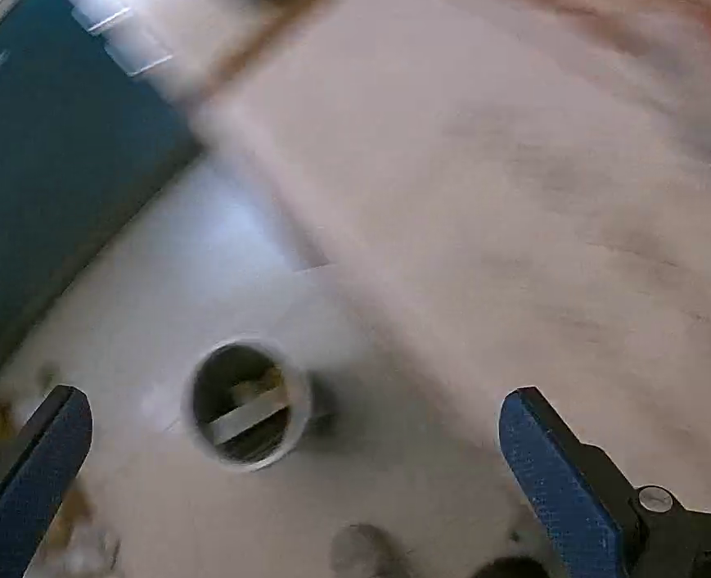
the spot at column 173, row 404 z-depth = 123 cm.
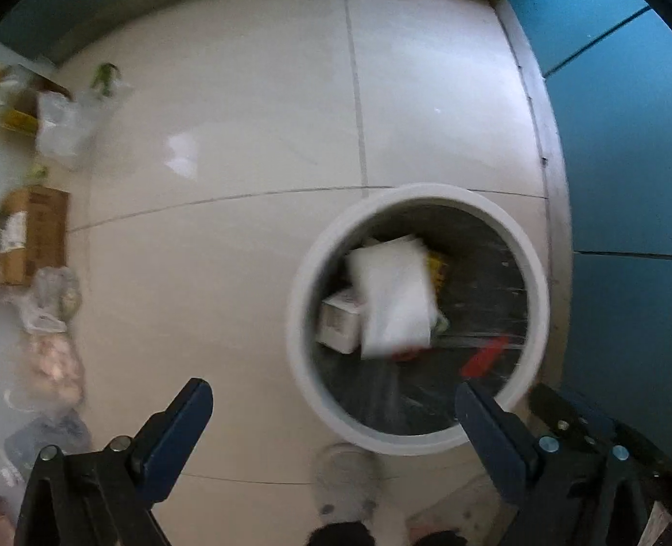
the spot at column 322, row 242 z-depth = 24 cm.
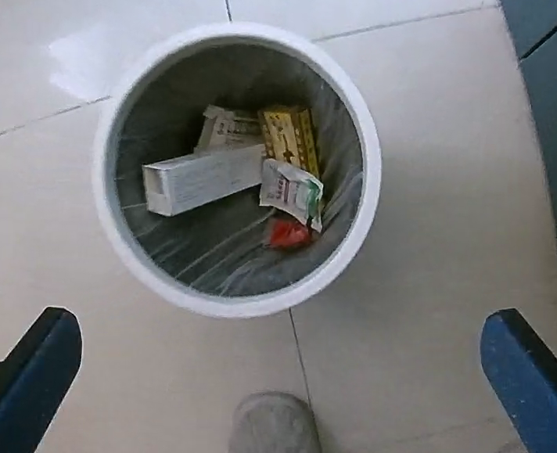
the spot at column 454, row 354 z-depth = 62 cm.
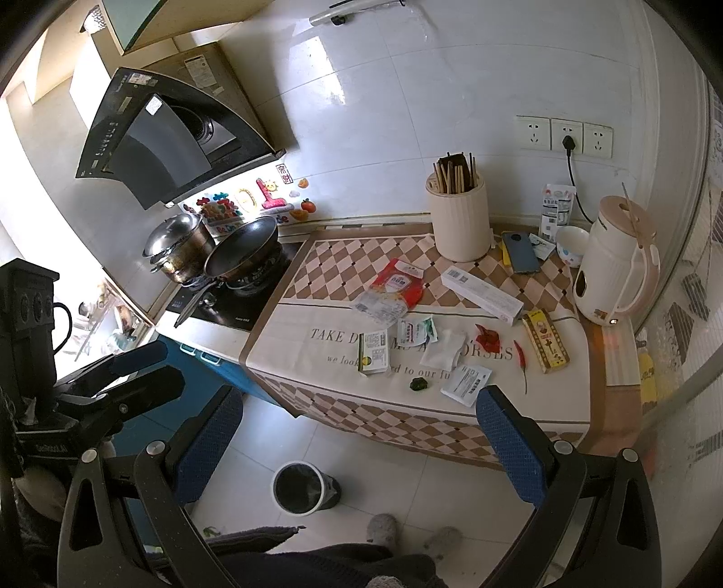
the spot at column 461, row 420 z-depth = 47 cm.
